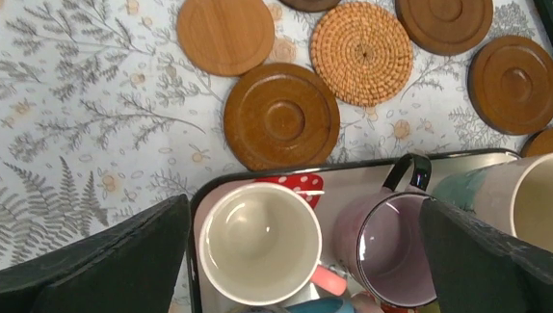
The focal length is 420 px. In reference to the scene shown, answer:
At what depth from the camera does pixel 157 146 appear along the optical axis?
1.256ft

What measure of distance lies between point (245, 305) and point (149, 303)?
0.20m

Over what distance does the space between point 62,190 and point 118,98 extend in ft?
0.30

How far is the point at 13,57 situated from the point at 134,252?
1.147ft

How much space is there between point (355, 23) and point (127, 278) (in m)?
0.37

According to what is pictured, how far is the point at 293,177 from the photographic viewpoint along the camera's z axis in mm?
382

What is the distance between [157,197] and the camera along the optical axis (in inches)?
14.91

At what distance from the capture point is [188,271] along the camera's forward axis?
367 millimetres

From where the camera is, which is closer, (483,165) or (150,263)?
(150,263)

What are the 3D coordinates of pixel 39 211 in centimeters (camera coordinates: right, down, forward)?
(-19.9, 4.7, 36.7)

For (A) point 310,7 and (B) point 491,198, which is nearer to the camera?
(B) point 491,198

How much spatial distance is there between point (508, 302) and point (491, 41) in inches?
16.48

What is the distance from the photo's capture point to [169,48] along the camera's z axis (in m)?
0.39

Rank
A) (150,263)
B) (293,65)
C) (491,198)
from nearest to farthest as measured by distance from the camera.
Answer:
(150,263)
(491,198)
(293,65)

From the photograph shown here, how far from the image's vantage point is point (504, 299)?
8.5 centimetres

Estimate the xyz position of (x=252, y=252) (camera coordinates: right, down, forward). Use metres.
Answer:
(-0.020, 0.086, 0.372)

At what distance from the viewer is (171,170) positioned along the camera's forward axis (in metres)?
0.38

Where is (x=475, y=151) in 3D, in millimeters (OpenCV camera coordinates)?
(203, -5, 406)

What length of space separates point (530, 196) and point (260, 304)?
0.24 m

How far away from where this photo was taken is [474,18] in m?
0.43

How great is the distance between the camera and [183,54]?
0.39 meters

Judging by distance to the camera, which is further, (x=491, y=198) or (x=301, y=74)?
(x=301, y=74)

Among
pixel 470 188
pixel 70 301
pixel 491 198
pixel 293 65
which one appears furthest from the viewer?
pixel 293 65
